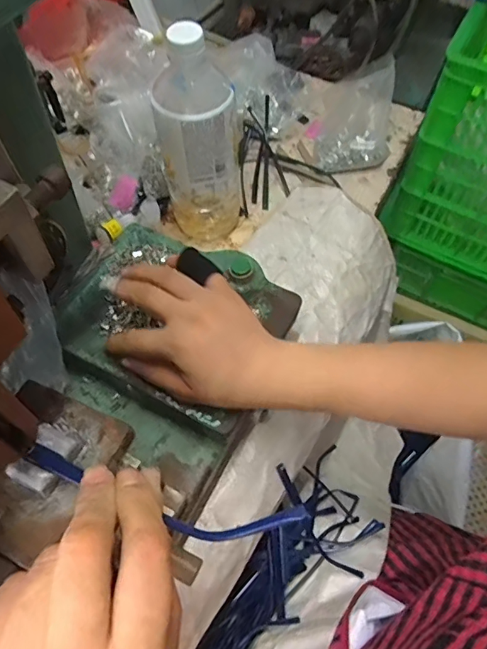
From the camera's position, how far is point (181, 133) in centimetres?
41.6

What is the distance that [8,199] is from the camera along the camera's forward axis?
163mm

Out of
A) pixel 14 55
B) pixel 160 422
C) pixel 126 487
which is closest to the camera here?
pixel 126 487

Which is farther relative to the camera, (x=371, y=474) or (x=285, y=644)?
(x=371, y=474)

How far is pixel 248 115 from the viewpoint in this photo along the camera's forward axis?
618mm

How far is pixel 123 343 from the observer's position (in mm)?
367

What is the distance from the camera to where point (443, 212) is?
1.00 m

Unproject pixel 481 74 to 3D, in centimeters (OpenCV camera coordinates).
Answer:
(38.8, -40.7, 75.8)

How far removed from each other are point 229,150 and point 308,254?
0.15 m

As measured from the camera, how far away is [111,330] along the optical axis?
16.50 inches

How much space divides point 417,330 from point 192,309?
0.46m

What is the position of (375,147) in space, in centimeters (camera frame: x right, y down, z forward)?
(17.4, -23.3, 61.2)

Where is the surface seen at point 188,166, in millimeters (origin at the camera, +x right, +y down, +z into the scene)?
(-53, -153, 450)

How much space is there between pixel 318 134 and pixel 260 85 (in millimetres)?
103

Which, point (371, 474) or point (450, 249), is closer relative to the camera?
point (371, 474)

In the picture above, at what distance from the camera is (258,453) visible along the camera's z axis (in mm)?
427

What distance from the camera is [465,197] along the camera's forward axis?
1033 mm

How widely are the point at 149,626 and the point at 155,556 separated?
2.2 centimetres

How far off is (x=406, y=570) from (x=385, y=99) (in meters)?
0.55

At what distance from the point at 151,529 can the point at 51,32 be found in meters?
0.75

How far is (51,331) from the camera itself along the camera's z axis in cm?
33.7

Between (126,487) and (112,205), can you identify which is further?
(112,205)

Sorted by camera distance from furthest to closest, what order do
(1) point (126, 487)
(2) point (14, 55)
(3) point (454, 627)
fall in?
(2) point (14, 55)
(3) point (454, 627)
(1) point (126, 487)
